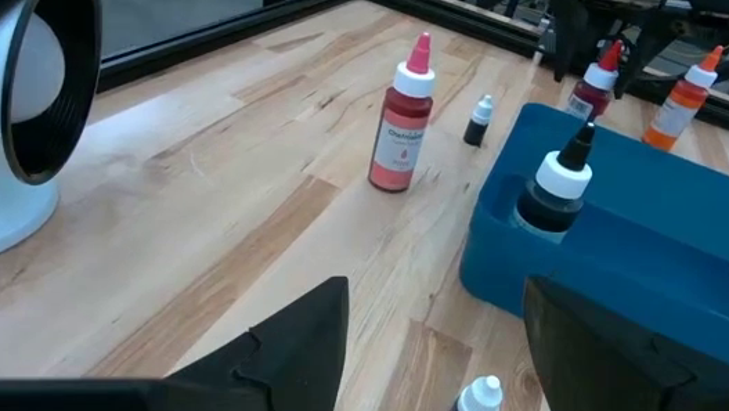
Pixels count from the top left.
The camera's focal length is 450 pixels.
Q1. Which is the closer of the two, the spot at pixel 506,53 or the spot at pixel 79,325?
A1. The spot at pixel 79,325.

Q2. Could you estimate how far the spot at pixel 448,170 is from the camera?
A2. 15.7 in.

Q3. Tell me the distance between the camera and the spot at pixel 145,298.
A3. 9.8 in.

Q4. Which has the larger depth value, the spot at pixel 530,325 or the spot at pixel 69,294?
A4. The spot at pixel 69,294.

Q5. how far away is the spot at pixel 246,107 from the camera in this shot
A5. 16.6 in.

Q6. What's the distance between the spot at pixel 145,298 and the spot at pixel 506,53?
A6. 24.6 in.

